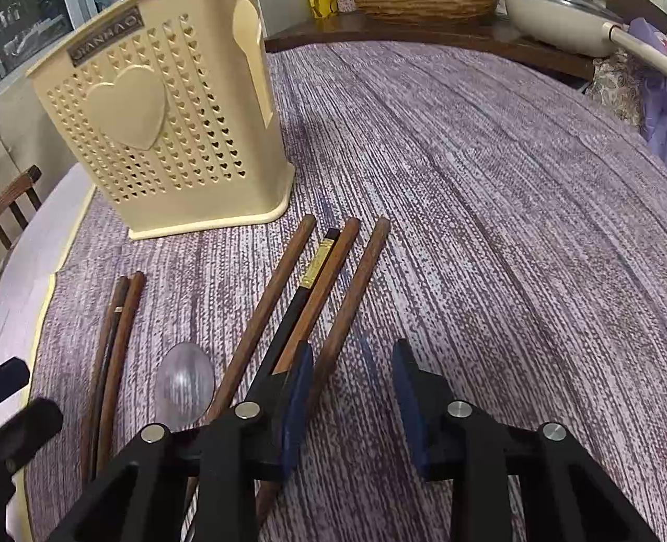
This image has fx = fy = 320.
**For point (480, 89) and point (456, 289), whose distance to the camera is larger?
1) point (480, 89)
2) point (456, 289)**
1) point (480, 89)

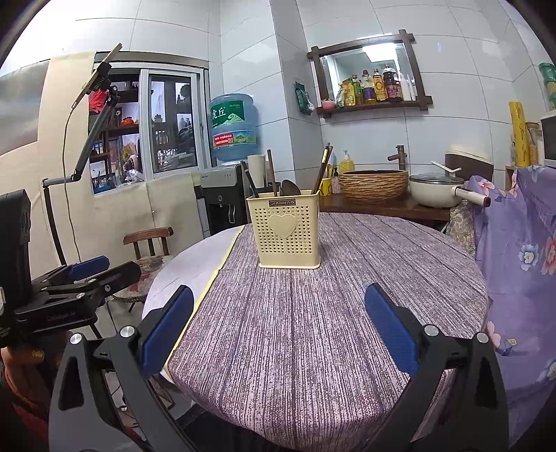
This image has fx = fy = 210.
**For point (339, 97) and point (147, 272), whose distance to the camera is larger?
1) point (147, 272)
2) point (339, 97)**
2) point (339, 97)

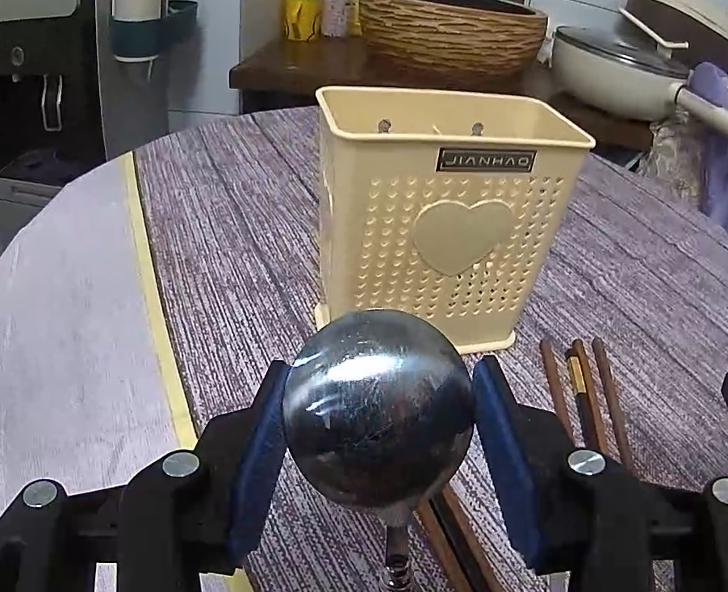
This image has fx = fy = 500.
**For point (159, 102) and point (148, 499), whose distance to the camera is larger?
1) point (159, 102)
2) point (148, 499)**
1) point (159, 102)

